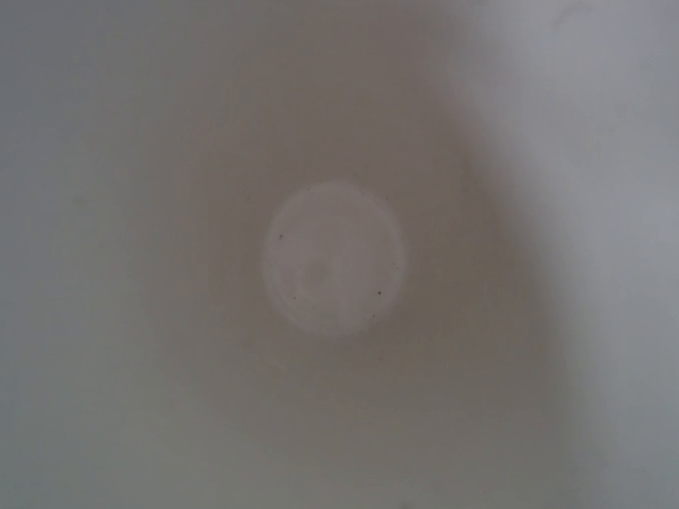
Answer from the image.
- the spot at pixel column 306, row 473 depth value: 3in
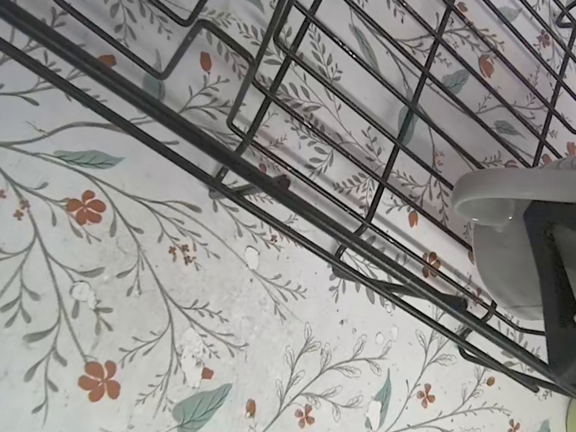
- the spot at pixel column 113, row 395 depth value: 9in
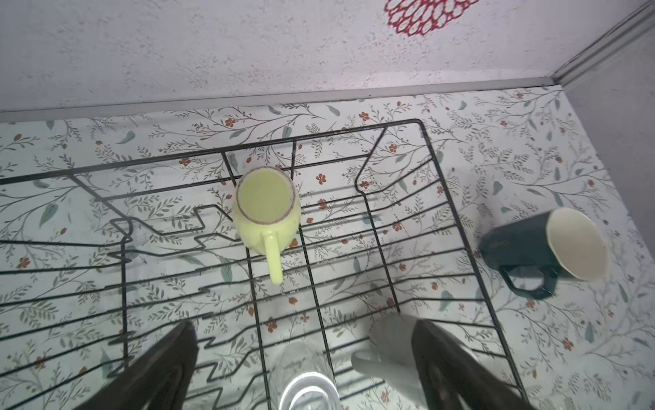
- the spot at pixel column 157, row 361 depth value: 3in
